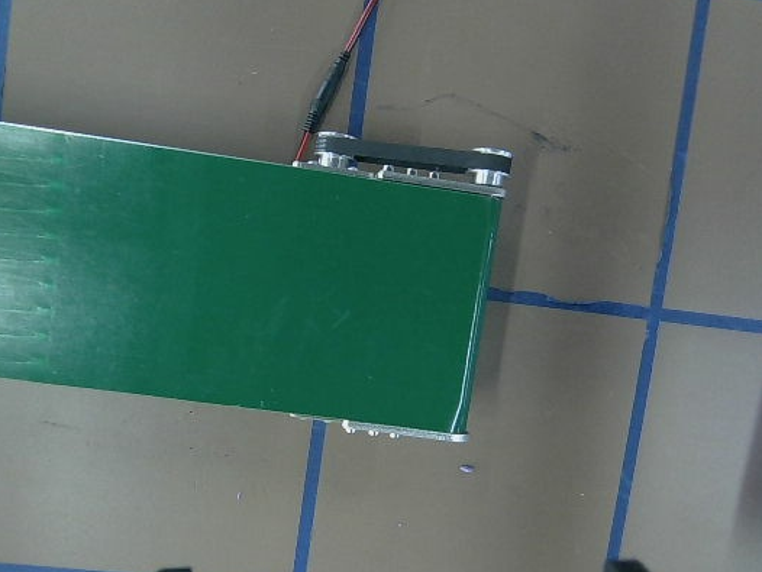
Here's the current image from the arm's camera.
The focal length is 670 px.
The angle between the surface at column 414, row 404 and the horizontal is 1 degree.
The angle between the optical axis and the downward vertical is 8 degrees.
